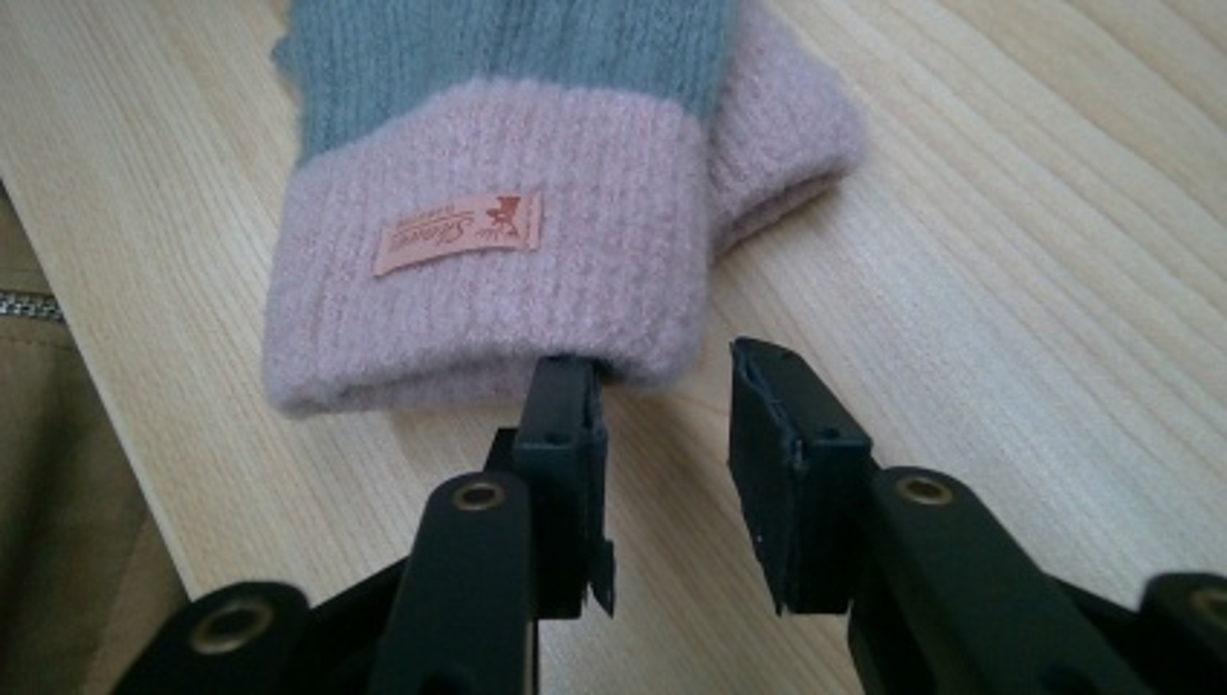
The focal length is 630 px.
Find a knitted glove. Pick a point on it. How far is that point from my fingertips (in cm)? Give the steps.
Where the fingertips would meet: pixel (662, 383), depth: about 11.2 cm
Knitted glove: pixel (531, 105), depth: about 11.5 cm
Ahead = object depth - fingertip depth = 11.5 - 11.2 = 0.3 cm
Right of the fingertips: about -2.4 cm
Down from the fingertips: about -5.1 cm
Straight-line distance = sqrt(ahead^2 + right^2 + down^2) = sqrt(0.3^2 + (-2.4)^2 + (-5.1)^2) = 5.6 cm
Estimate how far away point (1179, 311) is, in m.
0.123
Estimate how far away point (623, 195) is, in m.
0.108
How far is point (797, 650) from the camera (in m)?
0.116
